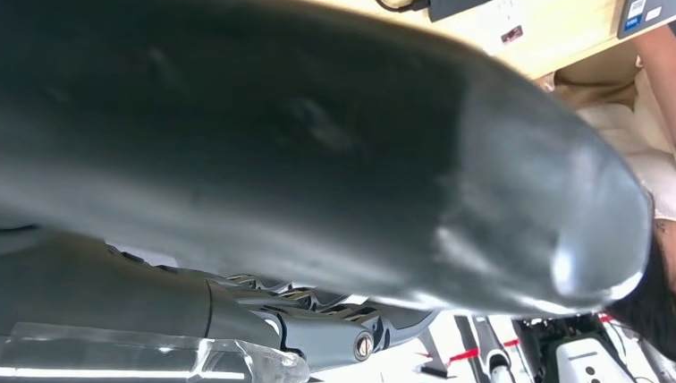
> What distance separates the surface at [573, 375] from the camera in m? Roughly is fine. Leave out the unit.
1.6
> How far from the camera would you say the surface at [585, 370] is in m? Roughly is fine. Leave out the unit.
1.6
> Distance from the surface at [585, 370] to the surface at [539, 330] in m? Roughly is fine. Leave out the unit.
0.2
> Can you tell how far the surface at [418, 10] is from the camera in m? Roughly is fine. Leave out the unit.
0.4
